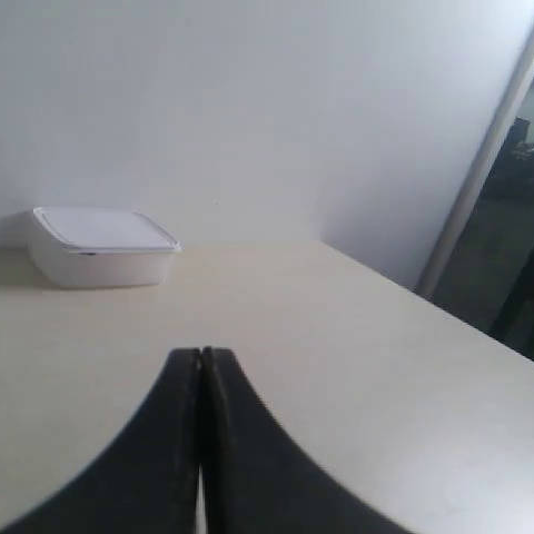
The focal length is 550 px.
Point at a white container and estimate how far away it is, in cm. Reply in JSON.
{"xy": [85, 247], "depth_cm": 66.1}
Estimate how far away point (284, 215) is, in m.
1.050
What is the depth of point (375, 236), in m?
1.281
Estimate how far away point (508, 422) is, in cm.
66.8
